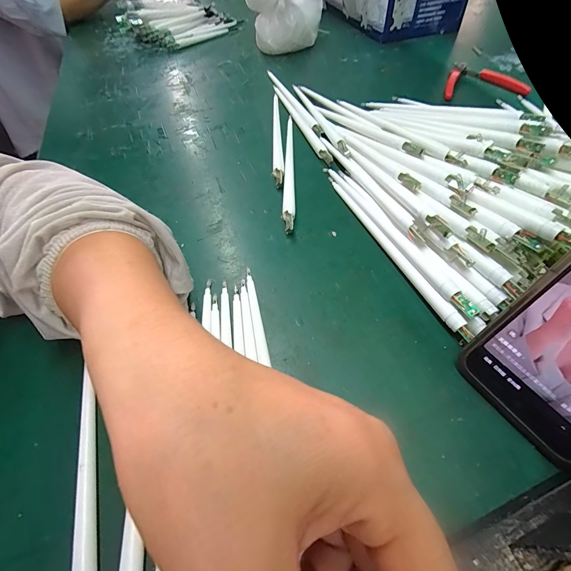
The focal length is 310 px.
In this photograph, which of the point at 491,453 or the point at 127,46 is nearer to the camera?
the point at 491,453

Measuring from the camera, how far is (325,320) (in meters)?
0.23

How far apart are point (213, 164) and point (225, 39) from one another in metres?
0.42

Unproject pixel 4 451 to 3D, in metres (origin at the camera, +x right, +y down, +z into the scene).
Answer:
(-0.160, 0.095, 0.178)

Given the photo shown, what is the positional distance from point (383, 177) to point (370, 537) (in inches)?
10.54

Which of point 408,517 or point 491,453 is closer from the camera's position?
point 408,517

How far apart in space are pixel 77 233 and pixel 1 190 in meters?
0.07

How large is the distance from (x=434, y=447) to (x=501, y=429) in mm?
43

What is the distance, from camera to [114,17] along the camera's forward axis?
65.9 centimetres

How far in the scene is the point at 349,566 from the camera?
113 mm

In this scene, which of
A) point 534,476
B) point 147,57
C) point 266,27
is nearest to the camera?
point 534,476

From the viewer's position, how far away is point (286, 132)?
0.38 meters

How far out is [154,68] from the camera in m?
0.53

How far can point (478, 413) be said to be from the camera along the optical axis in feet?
0.61

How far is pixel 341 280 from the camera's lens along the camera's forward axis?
24.7cm

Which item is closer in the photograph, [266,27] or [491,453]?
[491,453]

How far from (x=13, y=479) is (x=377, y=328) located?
0.765 feet

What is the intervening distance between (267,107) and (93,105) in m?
0.24

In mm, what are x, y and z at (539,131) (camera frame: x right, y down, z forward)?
(206, -125, 254)

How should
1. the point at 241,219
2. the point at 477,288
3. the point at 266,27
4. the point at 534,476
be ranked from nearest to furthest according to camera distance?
the point at 534,476 → the point at 477,288 → the point at 241,219 → the point at 266,27

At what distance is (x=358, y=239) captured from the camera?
0.902ft

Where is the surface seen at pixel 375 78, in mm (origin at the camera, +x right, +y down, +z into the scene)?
(144, -330, 498)

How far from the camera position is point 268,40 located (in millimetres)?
509
